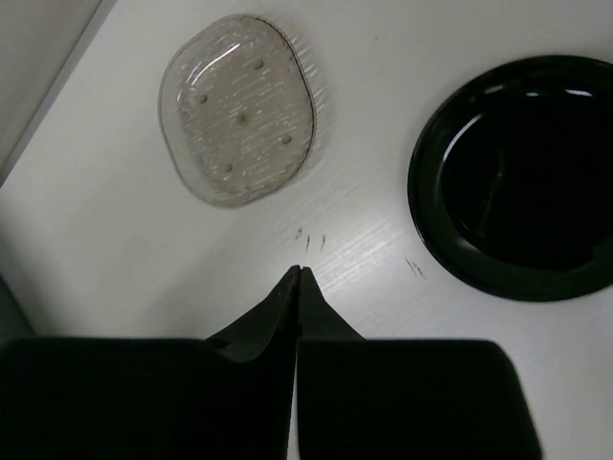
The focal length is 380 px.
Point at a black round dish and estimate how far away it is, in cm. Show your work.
Position in the image: (511, 168)
Edges: (510, 63), (510, 297)
Span in pixels = 297 - 63 = 234 px
Real span ≈ 14.6 cm
Depth = focal length * real span / span in pixels = 380 * 14.6 / 234 = 23.7 cm
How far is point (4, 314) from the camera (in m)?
0.47
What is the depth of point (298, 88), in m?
0.30
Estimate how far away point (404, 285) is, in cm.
28.8
